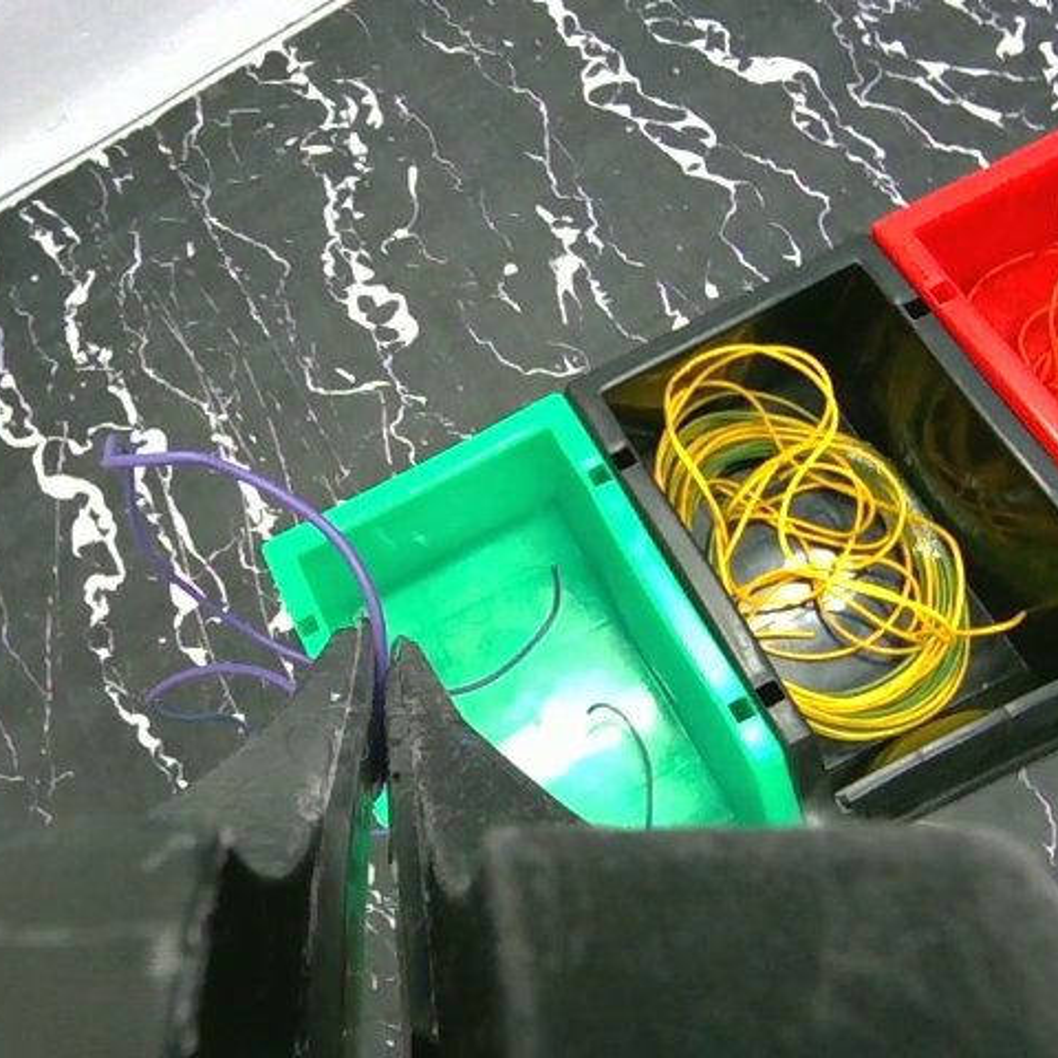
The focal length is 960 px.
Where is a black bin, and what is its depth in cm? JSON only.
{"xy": [1054, 673], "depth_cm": 33.3}
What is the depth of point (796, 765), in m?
0.289
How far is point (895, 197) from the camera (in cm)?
41.6
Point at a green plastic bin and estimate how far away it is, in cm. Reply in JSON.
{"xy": [503, 519], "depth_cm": 38.7}
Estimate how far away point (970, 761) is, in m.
0.313
